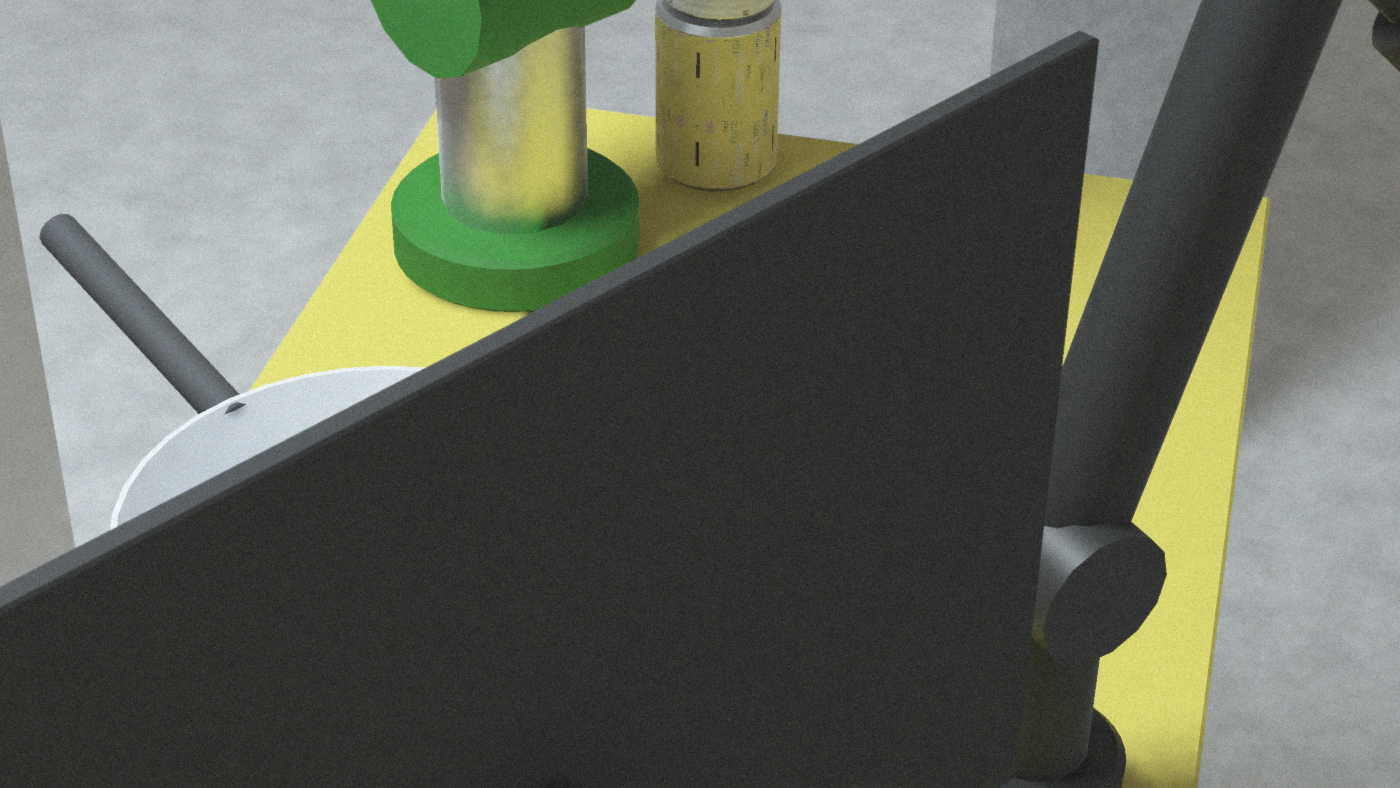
the can @ (716,98) camera depth ... 149 cm
depth to the surface at (707,687) ... 77 cm
foreground pick, the surface at (1386,612) vs the surface at (778,580) ... the surface at (778,580)
shallower of the surface at (1333,579) and the surface at (726,231) ... the surface at (726,231)
the surface at (553,268) z distance from camera ... 141 cm
distance from the can @ (716,98) to the surface at (1386,612) ... 117 cm
camera-to-surface at (1212,763) distance ... 224 cm
direct distance the surface at (707,687)–the surface at (1333,579) ... 178 cm
